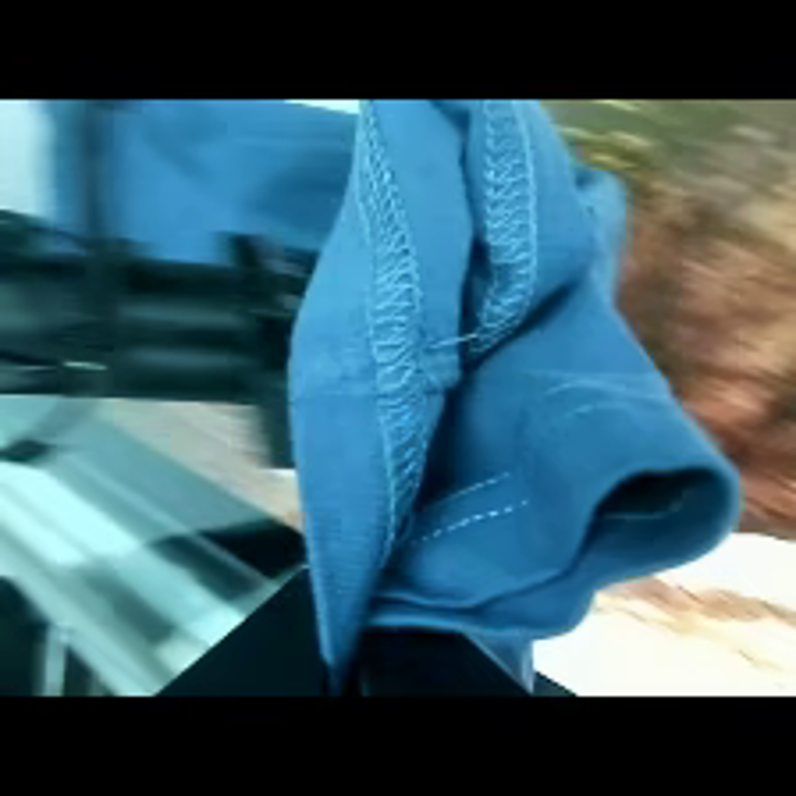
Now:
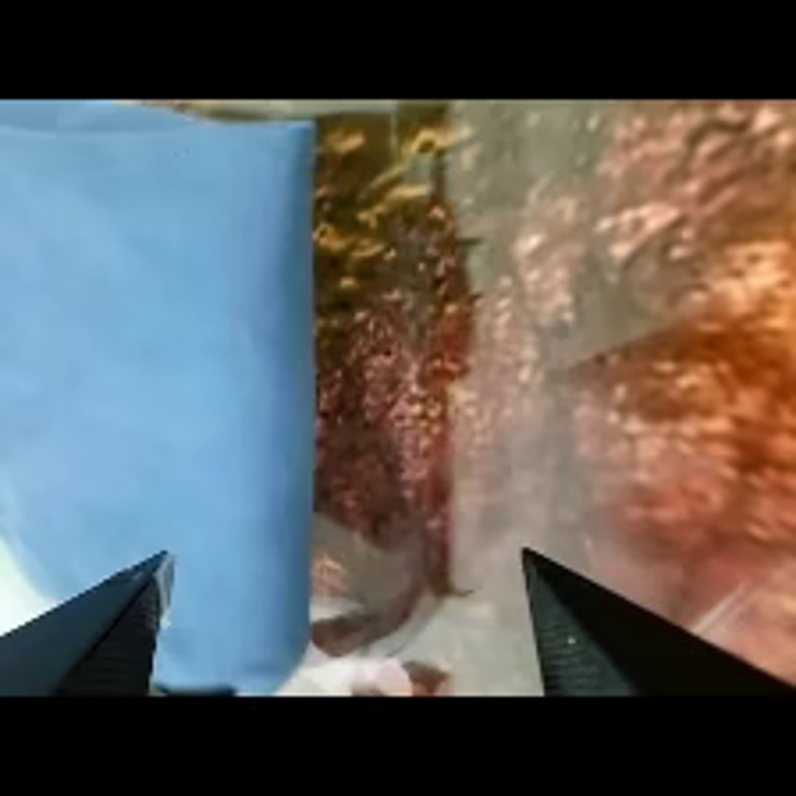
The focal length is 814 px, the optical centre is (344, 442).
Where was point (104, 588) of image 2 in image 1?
on the gripper
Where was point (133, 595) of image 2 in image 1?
on the gripper
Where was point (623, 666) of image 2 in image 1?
on the gripper
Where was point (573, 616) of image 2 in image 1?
on the gripper
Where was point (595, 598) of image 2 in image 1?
on the gripper
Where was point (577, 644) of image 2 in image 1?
on the gripper
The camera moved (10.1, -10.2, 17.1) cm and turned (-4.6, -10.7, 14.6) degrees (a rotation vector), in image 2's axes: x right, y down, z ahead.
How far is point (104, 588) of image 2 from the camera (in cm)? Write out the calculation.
In image 1: it moves with the camera, so can't triangulate
Depth ≈ 17.1 cm
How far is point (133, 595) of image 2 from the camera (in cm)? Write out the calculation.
In image 1: it moves with the camera, so can't triangulate
Depth ≈ 16.8 cm
